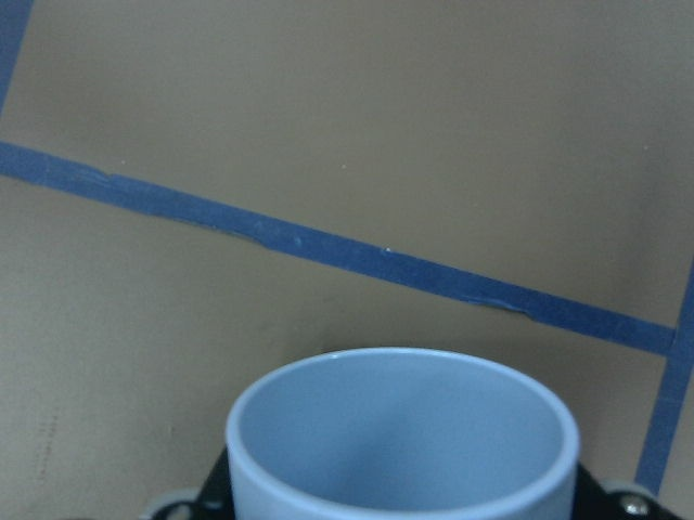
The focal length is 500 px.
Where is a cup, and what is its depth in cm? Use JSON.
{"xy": [388, 432], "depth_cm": 14.8}
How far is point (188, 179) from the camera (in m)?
0.155
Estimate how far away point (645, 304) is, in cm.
16.8
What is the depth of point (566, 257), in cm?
16.5
